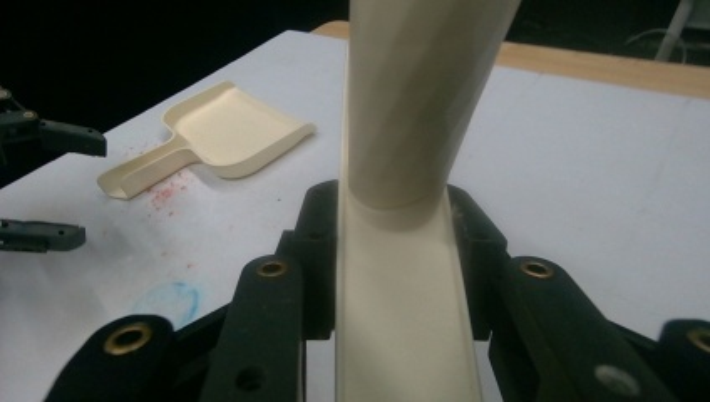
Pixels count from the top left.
The range from the camera to the point at (258,243) is 271 millimetres.
The camera sees the point at (39,171) at a depth of 399 millimetres.
Between the point at (318,74) and the point at (166,309), the one that comes first in depth is the point at (166,309).
From the camera's viewpoint, the closer of the point at (484,310) and the point at (596,123) is the point at (484,310).
Seen from the camera, the point at (64,126) lies at a depth of 266 millimetres.
The point at (318,74) lies at a distance from the point at (166,309) of about 324 millimetres.
